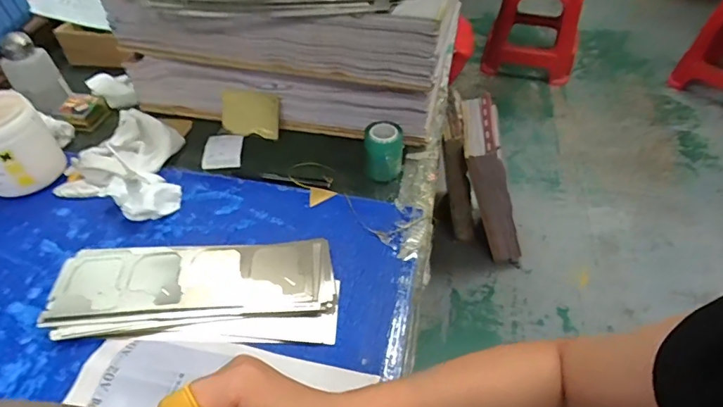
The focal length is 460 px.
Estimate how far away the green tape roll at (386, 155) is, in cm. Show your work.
Edge pixels: (383, 121), (383, 182)
Physical size ~ 8.1 cm
Size in pixels = 182 - 121 = 61 px
Distance from the camera = focal length * physical size / size in pixels = 460 * 8.1 / 61 = 61.1 cm
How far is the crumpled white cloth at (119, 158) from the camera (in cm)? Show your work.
Edge pixels: (52, 190), (181, 190)
Physical size ~ 17.3 cm
Size in pixels = 181 - 52 = 129 px
Distance from the camera = focal length * physical size / size in pixels = 460 * 17.3 / 129 = 61.7 cm
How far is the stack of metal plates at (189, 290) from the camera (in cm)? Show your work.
Edge pixels: (51, 288), (338, 292)
Physical size ~ 30.6 cm
Size in pixels = sqrt((338 - 51)**2 + (292 - 288)**2) = 287 px
Distance from the camera = focal length * physical size / size in pixels = 460 * 30.6 / 287 = 49.0 cm
